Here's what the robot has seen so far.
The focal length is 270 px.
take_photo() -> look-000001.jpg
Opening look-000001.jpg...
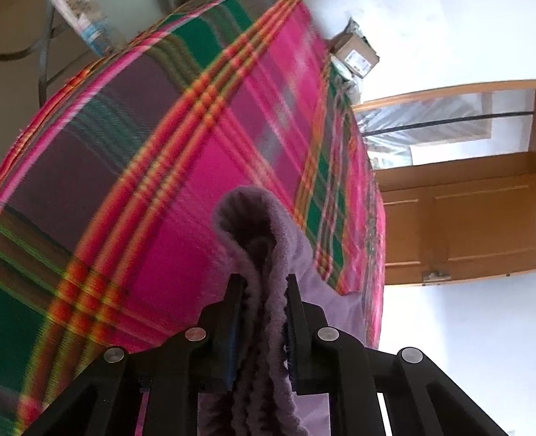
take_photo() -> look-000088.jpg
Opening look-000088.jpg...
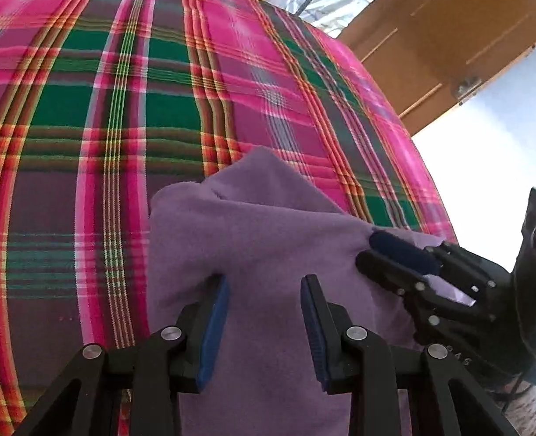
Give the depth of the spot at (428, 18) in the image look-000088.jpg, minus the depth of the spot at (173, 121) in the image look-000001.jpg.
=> 90.5 cm
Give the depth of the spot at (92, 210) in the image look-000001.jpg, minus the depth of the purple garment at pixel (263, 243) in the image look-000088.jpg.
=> -3.6 cm
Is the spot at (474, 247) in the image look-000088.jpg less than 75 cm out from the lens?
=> no
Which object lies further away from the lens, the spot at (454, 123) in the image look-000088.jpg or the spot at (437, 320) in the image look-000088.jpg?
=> the spot at (454, 123) in the image look-000088.jpg
